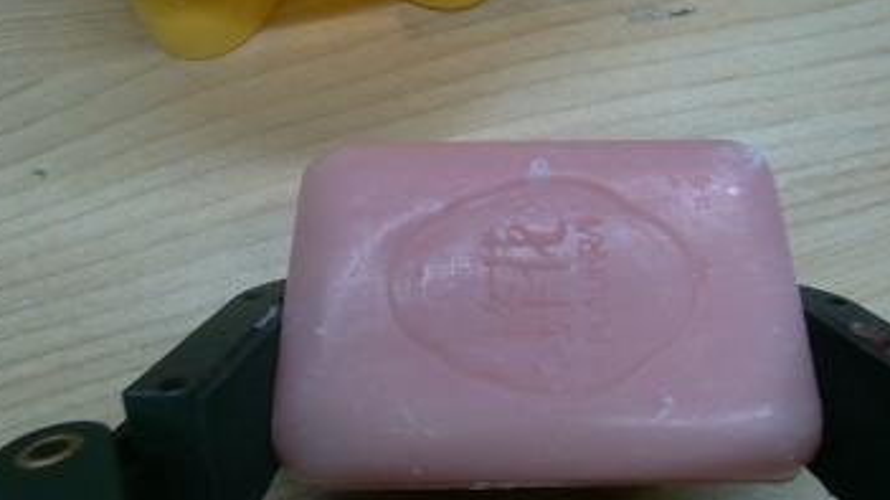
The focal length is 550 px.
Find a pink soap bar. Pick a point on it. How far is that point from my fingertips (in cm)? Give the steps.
Where the fingertips would meet: at (526, 313), depth ≈ 11.4 cm
Pink soap bar: at (546, 308), depth ≈ 7.4 cm
Ahead = object depth - fingertip depth = 7.4 - 11.4 = -4.0 cm
Right of the fingertips ≈ -0.1 cm
Down from the fingertips ≈ -0.3 cm
Distance = √(ahead² + right² + down²) = √((-4.0)² + (-0.1)² + (-0.3)²) = 4.0 cm
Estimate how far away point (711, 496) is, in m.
0.101
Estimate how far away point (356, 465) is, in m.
0.069
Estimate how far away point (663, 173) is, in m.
0.081
